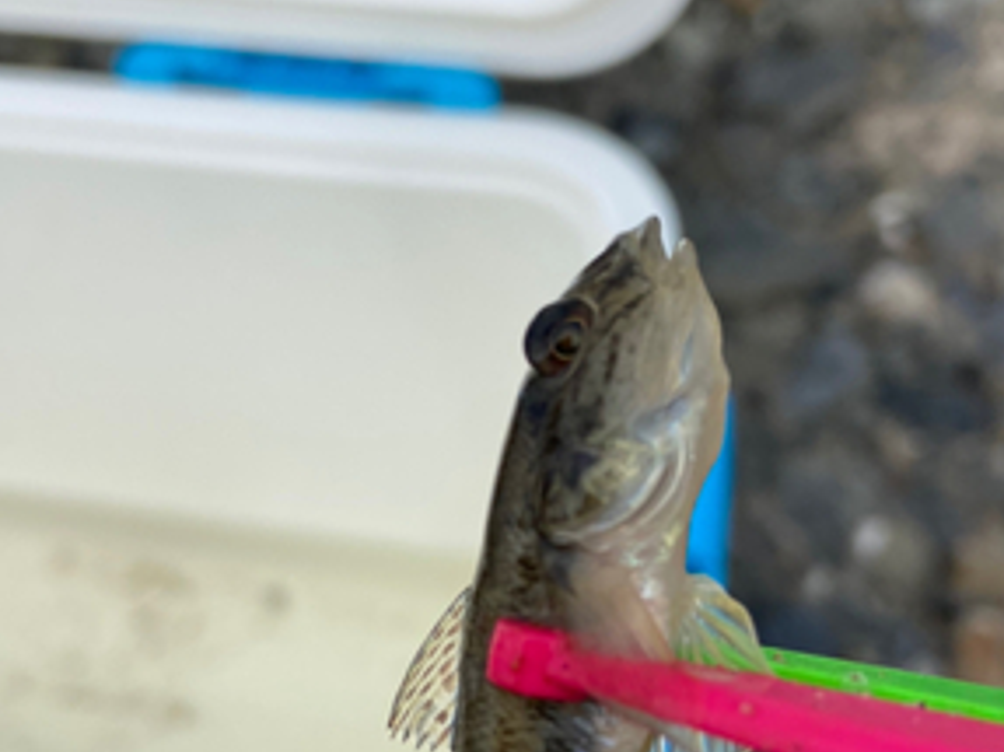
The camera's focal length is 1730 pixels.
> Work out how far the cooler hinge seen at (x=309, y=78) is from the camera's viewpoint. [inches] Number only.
10.1
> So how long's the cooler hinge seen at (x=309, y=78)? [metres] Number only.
0.057
